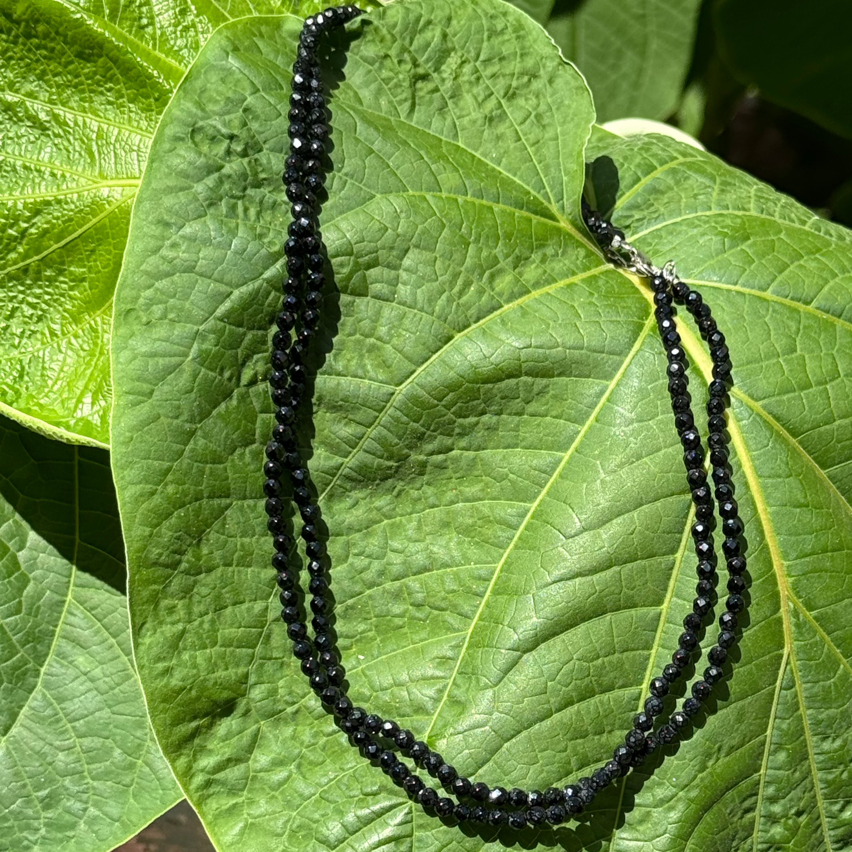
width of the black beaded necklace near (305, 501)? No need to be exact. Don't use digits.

twelve centimetres

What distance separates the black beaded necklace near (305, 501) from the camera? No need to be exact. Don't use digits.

thirty-three centimetres

